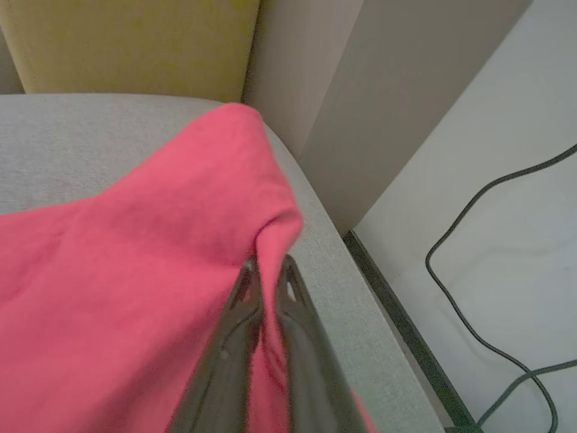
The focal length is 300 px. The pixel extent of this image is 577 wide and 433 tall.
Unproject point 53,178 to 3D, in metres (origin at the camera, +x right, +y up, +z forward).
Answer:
(-0.188, 0.031, 0.222)

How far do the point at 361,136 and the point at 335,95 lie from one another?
0.089 m

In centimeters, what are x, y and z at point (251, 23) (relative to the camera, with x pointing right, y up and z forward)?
(-4.9, 24.9, 39.5)

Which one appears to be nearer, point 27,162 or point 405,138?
point 27,162

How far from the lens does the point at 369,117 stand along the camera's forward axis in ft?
1.304

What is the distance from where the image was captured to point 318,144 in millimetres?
400

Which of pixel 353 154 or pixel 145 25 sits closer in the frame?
pixel 145 25

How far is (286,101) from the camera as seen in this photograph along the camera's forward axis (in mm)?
413

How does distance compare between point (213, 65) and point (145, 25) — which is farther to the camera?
point (213, 65)

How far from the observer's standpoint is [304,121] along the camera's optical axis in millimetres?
387

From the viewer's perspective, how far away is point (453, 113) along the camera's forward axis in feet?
1.547

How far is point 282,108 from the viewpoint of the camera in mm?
423

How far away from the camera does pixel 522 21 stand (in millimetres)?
381

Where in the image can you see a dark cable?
(445, 237)

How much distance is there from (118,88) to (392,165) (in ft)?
1.383

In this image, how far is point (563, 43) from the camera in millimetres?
356

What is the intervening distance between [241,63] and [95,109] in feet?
0.701

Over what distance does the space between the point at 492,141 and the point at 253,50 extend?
368 millimetres
